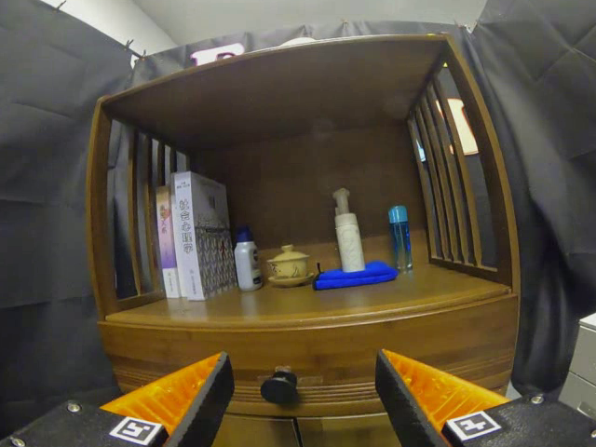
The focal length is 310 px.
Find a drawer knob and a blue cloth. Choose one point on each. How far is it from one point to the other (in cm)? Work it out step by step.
Drawer knob: pixel (279, 386), depth ≈ 26.2 cm
Blue cloth: pixel (379, 272), depth ≈ 47.7 cm
Difference across the image ≈ 17.8 cm
Depth difference = 47.7 - 26.2 = 21.5 cm
Straight-line distance = sqrt(difference across the image^2 + depth difference^2) = sqrt(17.8^2 + 21.5^2) = 27.9 cm
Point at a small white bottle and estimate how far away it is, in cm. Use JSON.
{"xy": [346, 221], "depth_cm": 57.0}
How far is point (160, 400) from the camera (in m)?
0.093
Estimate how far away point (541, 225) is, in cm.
85.9
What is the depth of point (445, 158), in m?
0.430
